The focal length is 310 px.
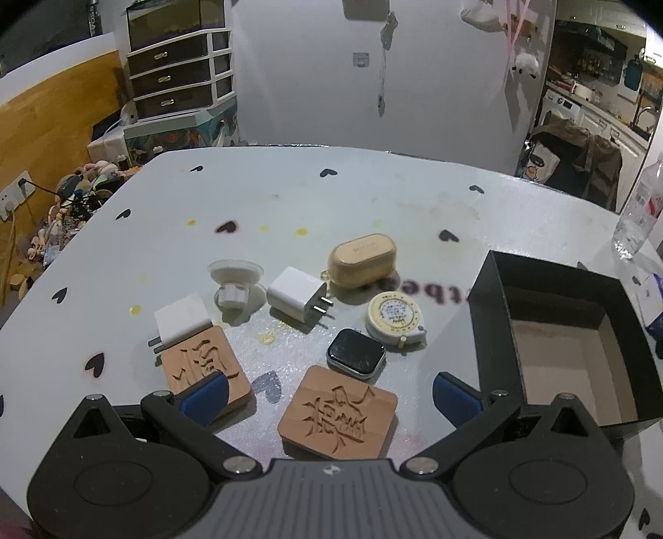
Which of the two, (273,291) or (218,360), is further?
(273,291)

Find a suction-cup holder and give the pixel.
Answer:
(236, 282)

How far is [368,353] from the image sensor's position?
0.257m

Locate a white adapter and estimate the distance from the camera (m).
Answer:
(182,321), 0.256 m

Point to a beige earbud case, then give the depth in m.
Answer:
(363, 261), 0.292 m

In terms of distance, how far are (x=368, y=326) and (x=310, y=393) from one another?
85mm

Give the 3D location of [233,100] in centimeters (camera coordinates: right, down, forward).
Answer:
(-36.9, -77.5, 95.6)

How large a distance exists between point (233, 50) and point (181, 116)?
1.165ft

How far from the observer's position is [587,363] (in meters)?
0.252

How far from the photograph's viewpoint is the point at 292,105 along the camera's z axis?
985mm

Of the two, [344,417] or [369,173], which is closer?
[344,417]

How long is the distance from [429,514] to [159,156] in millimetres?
759

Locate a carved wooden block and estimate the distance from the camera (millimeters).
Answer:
[338, 413], 215 millimeters

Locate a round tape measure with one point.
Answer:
(394, 317)

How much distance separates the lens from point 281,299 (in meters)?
0.280

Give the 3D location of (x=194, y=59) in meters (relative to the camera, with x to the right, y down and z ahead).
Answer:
(-0.425, -0.760, 0.670)

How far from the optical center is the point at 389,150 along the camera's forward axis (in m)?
1.068

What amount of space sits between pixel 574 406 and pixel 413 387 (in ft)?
0.598

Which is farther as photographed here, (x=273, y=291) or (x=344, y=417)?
(x=273, y=291)

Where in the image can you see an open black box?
(493, 299)

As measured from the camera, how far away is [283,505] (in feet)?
0.158

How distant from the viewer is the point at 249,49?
81.2 cm

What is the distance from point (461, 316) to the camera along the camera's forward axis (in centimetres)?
29.6
